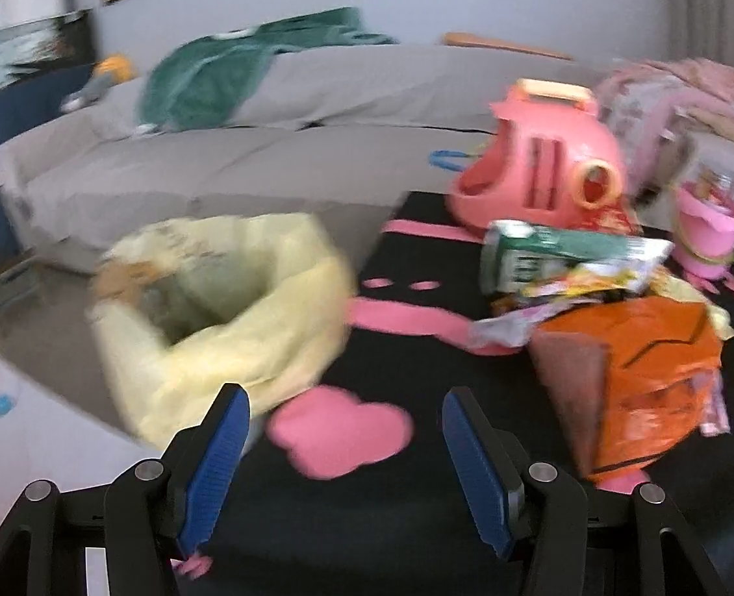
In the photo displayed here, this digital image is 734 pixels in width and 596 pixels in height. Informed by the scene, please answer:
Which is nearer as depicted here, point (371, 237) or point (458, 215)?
point (458, 215)

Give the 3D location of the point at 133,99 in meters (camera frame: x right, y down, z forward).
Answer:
(-1.074, -0.924, 1.451)

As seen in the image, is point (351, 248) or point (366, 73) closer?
point (351, 248)

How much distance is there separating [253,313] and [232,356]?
0.122 ft

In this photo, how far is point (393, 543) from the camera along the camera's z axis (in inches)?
7.33

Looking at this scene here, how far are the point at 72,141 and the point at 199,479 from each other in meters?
1.995

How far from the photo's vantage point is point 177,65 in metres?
1.322

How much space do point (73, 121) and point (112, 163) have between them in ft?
2.209

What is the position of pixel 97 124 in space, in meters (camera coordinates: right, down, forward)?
(-1.307, -0.845, 1.482)

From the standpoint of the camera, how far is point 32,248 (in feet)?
3.707

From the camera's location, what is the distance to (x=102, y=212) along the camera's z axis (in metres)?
1.033

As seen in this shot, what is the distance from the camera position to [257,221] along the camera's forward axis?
376 millimetres

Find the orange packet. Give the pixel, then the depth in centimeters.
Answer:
(642, 374), 18.6 centimeters

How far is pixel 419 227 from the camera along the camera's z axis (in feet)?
1.543

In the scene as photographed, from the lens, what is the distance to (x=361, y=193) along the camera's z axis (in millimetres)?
792

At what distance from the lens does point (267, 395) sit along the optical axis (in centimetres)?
26.0

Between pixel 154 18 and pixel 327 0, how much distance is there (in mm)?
953

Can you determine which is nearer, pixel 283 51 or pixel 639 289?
pixel 639 289

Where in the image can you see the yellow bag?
(225, 316)
